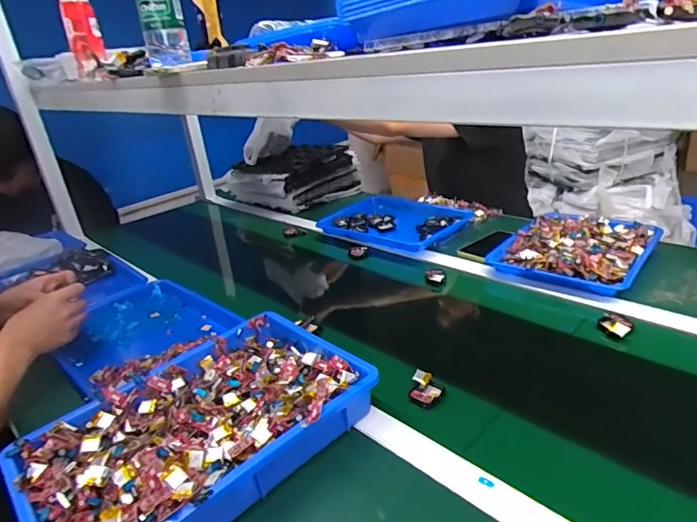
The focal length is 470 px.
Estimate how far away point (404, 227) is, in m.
1.18
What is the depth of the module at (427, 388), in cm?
62.7
